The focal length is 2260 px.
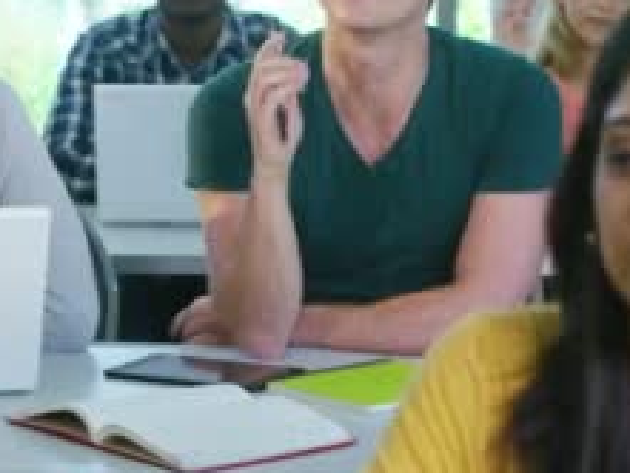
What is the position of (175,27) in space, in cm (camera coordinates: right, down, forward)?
(-31, -47, 507)

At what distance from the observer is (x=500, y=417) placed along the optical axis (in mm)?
1747

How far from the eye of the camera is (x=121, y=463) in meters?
2.39

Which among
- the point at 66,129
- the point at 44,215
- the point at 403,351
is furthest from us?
the point at 66,129

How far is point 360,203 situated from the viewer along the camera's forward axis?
125 inches

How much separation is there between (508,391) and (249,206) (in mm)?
1314

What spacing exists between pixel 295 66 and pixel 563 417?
4.49ft

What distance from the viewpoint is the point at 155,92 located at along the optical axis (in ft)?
13.5

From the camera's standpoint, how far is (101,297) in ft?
11.7

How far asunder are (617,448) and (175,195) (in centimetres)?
258

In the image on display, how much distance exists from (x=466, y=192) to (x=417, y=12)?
0.27 meters

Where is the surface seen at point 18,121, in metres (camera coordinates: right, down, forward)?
(-0.40, -0.15, 3.05)

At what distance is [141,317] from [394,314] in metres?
1.46

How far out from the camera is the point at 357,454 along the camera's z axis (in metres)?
2.42

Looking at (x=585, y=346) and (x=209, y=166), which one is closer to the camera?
(x=585, y=346)

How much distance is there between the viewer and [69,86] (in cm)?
498

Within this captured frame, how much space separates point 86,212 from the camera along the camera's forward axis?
4.40m

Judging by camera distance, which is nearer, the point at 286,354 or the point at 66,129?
the point at 286,354

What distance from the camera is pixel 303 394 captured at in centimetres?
272

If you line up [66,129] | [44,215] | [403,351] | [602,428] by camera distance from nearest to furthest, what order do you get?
[602,428] → [44,215] → [403,351] → [66,129]

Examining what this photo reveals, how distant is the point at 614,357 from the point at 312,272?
1.46 m

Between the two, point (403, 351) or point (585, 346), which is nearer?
point (585, 346)

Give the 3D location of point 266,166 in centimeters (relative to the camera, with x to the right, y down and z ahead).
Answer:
(-6, -9, 301)
